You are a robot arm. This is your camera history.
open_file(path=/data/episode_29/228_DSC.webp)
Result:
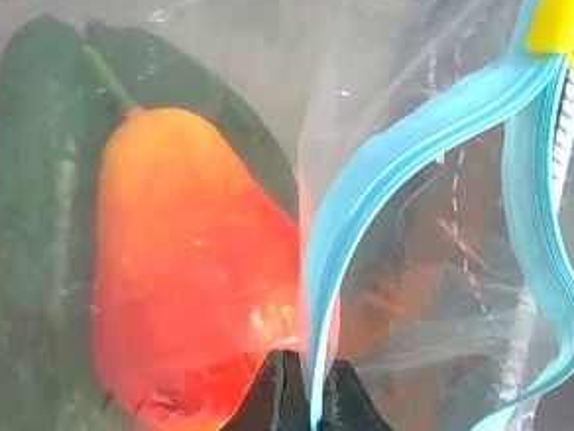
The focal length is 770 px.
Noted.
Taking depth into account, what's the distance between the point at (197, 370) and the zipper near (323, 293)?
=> ~54 mm
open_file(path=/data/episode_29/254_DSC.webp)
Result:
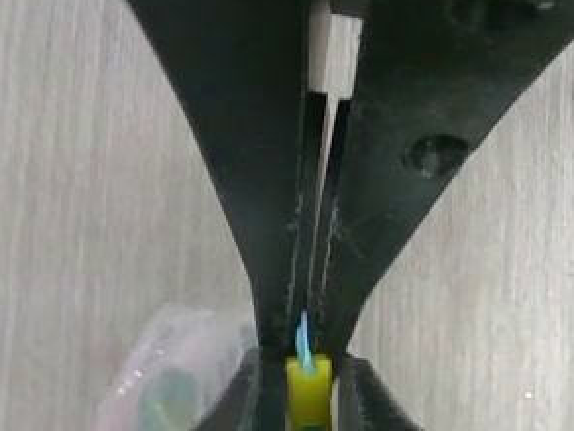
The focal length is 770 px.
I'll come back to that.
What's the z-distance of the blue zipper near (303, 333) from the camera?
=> 139 mm, roughly.
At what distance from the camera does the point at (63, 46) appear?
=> Its depth is about 418 mm.
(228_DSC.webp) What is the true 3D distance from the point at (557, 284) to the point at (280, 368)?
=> Roughly 73 mm in a straight line.
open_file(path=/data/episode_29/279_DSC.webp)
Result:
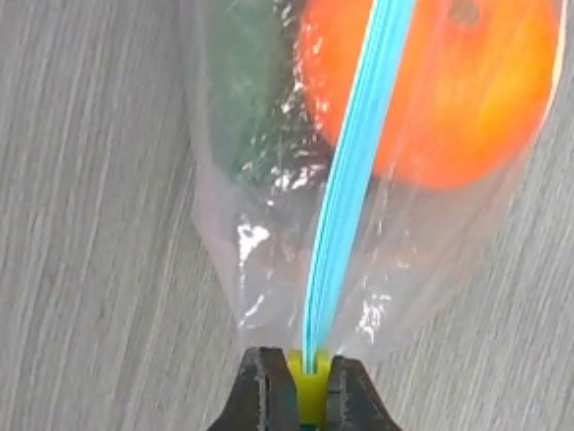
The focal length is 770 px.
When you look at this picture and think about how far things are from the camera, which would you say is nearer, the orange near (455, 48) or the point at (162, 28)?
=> The orange near (455, 48) is the nearer one.
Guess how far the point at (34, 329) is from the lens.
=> It's roughly 355 mm from the lens.
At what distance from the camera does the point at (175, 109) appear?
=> I'd say 344 mm.
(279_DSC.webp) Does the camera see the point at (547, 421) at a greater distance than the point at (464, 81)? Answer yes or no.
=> yes
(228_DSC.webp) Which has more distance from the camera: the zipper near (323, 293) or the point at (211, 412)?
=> The point at (211, 412).
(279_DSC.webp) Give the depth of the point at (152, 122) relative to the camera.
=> I'd say 346 mm.
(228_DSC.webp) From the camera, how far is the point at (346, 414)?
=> Somewhere near 110 mm.
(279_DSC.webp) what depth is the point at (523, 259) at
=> Somewhere near 329 mm.
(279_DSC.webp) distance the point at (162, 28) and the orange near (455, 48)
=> About 178 mm apart.
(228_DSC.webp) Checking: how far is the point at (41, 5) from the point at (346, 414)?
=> Just about 244 mm.
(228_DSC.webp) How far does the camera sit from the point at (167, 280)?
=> Depth: 182 mm.
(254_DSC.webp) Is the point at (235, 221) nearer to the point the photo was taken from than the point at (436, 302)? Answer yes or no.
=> yes
